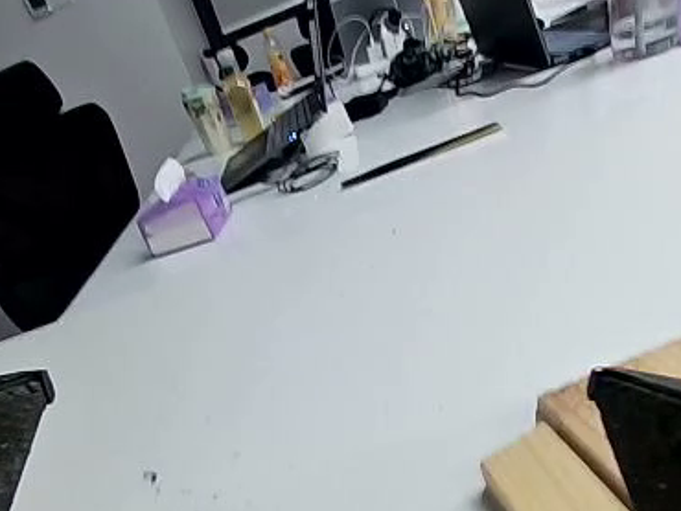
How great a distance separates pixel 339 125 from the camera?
0.997 metres

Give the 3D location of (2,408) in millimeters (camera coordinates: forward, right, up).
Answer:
(78, -51, -23)

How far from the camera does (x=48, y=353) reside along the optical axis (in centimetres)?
61.0

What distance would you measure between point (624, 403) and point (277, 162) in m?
0.928

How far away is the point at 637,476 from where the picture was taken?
84 mm

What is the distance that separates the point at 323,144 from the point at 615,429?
36.32 inches

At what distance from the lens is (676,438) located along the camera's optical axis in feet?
0.247

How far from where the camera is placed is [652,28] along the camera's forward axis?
79.8cm

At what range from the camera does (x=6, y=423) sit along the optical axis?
0.079m

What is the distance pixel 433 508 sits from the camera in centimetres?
24.9

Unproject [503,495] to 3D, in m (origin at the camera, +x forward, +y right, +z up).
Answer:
(0.225, 0.068, -0.100)

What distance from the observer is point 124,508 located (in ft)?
1.029

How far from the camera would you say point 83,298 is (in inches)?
29.27

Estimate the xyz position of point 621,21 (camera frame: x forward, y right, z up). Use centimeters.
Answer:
(79.4, 35.2, 29.0)
